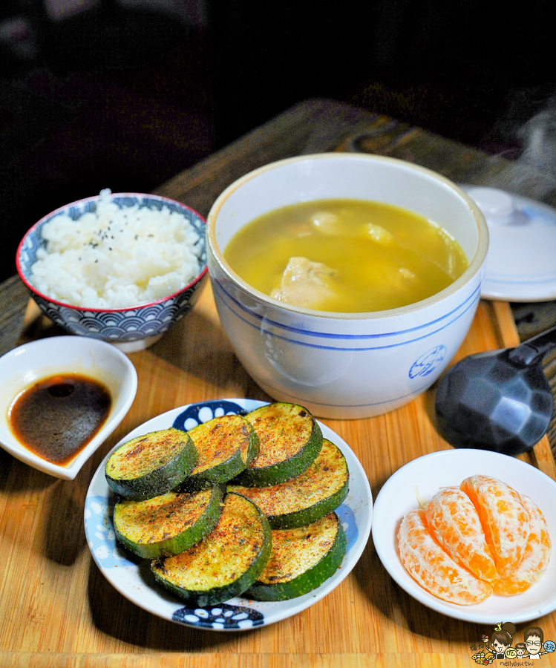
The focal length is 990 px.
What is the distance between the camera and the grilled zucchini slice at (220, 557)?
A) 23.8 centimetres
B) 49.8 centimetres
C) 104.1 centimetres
B

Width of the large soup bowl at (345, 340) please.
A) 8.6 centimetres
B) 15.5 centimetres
B

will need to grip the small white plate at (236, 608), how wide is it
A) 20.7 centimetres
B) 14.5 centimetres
B

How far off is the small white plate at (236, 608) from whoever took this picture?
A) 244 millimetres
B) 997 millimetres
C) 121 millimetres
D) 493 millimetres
D

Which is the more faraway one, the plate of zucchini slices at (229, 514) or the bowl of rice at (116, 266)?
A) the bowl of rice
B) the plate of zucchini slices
A

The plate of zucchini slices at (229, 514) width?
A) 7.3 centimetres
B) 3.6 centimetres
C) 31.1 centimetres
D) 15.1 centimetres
D

